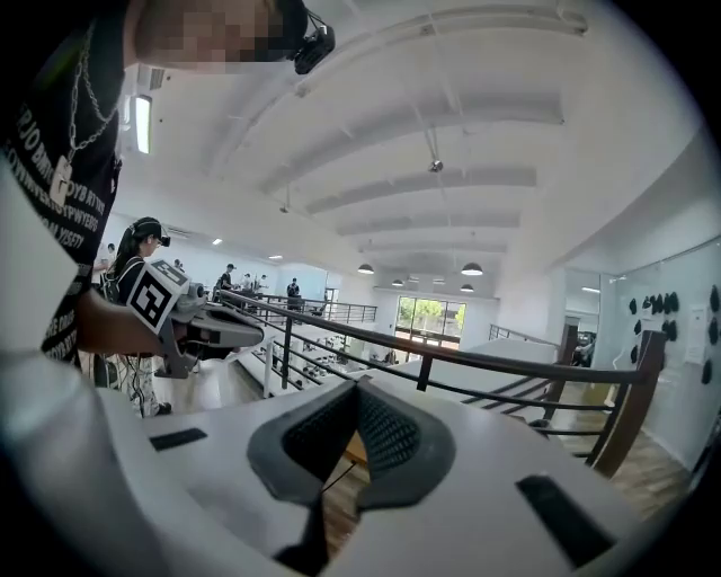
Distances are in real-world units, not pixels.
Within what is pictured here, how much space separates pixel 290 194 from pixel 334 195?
1.22 metres

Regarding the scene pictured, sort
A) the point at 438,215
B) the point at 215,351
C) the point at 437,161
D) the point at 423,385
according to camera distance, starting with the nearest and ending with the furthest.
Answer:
the point at 215,351
the point at 423,385
the point at 437,161
the point at 438,215

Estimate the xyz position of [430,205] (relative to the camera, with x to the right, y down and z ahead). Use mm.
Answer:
(1777, -2208, 3819)

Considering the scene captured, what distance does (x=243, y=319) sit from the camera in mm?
253

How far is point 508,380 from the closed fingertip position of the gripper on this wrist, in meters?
2.67

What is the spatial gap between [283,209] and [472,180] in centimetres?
382.3

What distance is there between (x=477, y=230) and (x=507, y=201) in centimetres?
137.2

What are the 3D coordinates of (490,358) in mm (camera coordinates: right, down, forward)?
(725, 362, 779)

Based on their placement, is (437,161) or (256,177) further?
(256,177)

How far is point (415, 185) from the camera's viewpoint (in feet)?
10.21

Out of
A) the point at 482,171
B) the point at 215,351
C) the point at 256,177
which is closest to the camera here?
the point at 215,351

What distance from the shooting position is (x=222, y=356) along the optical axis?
0.762 feet

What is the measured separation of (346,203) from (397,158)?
5.997 ft

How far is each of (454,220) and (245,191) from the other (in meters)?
5.56

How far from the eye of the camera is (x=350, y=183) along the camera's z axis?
3497 mm

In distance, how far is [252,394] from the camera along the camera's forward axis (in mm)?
1614

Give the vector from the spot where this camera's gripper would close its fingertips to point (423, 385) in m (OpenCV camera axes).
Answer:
(0.400, 0.522, 0.849)

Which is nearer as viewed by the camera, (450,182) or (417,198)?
(450,182)

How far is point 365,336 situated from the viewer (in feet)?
3.96

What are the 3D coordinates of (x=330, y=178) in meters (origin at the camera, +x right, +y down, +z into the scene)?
(-0.656, -2.583, 3.376)

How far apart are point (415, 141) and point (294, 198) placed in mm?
3549

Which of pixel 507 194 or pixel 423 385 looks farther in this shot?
pixel 507 194

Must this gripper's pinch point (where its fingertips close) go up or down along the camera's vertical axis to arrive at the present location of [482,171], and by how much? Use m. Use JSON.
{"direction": "up", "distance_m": 2.285}

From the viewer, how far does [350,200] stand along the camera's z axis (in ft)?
13.01

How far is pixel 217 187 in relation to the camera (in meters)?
2.98

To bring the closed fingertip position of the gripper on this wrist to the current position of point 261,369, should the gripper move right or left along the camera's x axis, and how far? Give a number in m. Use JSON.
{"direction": "left", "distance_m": 1.328}

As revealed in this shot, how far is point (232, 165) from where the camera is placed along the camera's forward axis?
2.48 meters
